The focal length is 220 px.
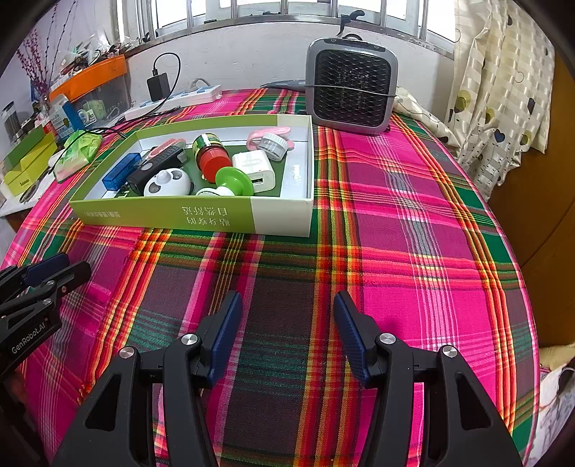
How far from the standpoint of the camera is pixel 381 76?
0.191 meters

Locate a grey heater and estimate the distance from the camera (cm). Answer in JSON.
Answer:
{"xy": [350, 95], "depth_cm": 22.0}

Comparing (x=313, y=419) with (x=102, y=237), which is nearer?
(x=313, y=419)

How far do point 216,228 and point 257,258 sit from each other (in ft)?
0.127

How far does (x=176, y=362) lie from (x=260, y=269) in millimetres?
83

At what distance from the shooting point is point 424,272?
134mm

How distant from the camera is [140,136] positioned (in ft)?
0.761

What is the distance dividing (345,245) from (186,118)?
344mm

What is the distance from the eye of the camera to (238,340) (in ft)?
0.364

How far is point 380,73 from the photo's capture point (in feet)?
0.619

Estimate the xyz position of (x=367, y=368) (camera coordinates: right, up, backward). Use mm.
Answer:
(29, -45, -66)

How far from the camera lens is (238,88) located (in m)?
0.535

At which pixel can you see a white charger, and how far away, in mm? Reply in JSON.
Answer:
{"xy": [253, 165], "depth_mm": 173}

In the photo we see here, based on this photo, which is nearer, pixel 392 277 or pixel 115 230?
pixel 392 277

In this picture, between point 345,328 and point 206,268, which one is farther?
point 206,268

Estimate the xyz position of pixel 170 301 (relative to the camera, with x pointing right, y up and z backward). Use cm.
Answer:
(-7.3, -3.9, -12.3)

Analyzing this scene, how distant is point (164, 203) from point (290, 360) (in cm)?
12.8

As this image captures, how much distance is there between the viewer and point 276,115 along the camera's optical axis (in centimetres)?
21.7

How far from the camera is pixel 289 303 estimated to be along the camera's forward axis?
4.91 inches
